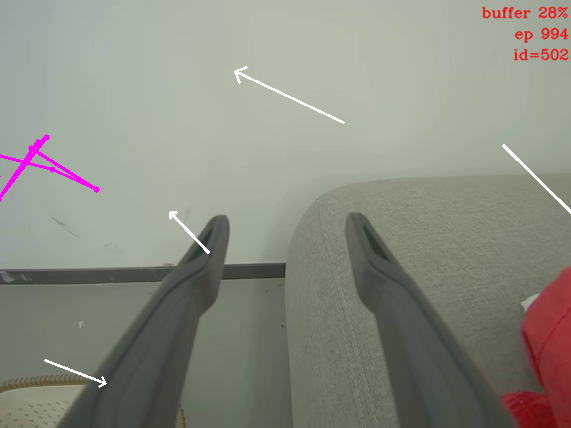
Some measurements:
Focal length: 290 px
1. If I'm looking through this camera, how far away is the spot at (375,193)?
35.5 centimetres
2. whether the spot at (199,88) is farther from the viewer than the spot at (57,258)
No
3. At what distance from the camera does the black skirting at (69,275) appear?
64.0 centimetres
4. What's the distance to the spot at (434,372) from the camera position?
5.8 centimetres
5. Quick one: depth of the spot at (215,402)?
47.0 centimetres
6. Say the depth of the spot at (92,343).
53.8 centimetres
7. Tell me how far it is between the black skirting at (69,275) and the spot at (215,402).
44.7 centimetres
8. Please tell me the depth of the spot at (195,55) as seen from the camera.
39.8 centimetres
